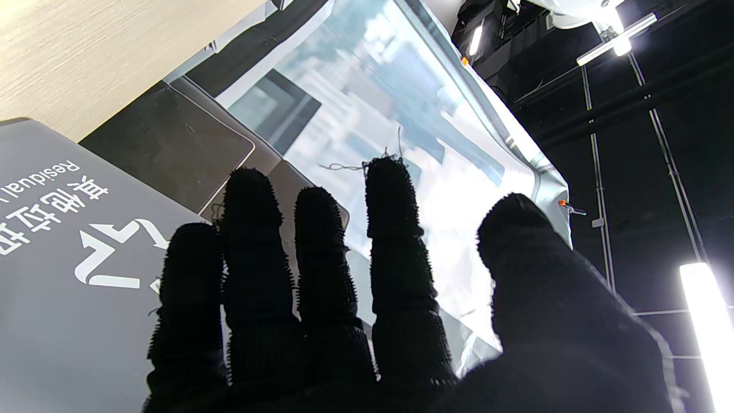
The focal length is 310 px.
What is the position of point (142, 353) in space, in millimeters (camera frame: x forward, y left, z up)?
(186, 129, -85)

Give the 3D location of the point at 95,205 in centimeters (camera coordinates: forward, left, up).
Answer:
(23.4, 19.7, 0.5)

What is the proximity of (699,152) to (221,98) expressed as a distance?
291.9 cm

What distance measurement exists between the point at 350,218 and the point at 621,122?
3075 mm

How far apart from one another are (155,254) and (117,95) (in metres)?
0.23

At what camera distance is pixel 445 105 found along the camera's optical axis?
3.215 feet

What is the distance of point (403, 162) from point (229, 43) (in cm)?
45.0

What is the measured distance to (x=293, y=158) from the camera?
59.5 centimetres

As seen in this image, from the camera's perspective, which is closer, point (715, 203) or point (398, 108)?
point (398, 108)

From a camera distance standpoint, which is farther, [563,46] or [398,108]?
[563,46]

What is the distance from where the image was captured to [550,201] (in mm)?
1154

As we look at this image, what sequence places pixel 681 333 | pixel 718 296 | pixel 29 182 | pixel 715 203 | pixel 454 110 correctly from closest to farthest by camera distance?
pixel 29 182
pixel 454 110
pixel 718 296
pixel 681 333
pixel 715 203

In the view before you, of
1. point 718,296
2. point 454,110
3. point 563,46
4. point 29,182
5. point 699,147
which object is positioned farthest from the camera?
point 563,46

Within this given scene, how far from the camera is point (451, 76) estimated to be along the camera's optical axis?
0.97 meters

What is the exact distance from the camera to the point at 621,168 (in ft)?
7.76

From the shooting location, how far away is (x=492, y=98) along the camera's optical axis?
1.03 m

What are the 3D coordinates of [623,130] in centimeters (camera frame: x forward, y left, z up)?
(253.2, -217.9, 66.5)

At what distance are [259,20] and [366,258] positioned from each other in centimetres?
57.0

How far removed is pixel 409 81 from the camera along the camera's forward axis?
91.7 centimetres

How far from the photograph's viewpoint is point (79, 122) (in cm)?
32.6

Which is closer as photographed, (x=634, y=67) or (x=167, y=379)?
(x=167, y=379)

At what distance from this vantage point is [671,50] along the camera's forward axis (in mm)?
2587

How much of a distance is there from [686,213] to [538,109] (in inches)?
77.89
